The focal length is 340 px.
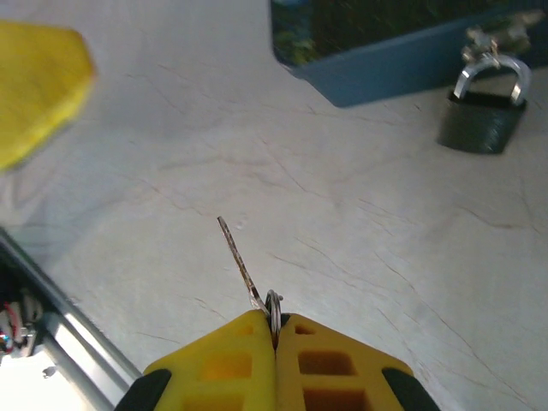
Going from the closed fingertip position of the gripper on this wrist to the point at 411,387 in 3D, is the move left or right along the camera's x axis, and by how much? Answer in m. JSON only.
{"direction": "right", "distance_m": 0.023}

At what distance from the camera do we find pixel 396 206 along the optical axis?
0.195m

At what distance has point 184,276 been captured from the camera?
27.0 centimetres

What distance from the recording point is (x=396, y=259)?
0.194 metres

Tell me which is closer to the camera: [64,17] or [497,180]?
[497,180]

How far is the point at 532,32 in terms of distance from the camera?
0.125 m

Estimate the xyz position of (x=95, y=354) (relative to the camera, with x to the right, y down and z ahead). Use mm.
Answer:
(-168, 142, 321)

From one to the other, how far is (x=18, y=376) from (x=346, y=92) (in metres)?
0.469

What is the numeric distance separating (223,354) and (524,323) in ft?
0.550

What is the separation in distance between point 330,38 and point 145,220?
0.220m

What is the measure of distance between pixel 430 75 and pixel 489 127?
0.037 metres

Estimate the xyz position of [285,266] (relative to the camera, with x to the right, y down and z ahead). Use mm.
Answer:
(11, 41, 228)

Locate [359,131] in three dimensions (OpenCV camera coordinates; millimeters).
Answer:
(55, -46, 206)

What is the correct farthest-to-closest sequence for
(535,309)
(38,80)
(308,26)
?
(535,309) → (308,26) → (38,80)

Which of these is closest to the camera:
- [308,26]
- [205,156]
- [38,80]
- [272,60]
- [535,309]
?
[38,80]

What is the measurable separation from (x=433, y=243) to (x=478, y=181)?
0.040 metres

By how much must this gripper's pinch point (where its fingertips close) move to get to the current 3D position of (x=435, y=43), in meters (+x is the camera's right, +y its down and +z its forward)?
(0.062, -0.098, 0.036)

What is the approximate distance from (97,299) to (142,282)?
0.067 meters

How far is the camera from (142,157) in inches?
11.64

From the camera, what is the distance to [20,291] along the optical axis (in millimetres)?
371

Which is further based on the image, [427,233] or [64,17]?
[64,17]

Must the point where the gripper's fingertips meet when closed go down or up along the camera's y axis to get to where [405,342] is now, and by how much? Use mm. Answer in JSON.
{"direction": "down", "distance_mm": 42}

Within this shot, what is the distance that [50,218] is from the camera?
362 mm

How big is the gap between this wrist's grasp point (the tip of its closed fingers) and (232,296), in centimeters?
16.1

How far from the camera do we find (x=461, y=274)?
0.585ft

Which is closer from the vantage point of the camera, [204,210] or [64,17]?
[204,210]

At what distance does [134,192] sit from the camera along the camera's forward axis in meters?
0.300
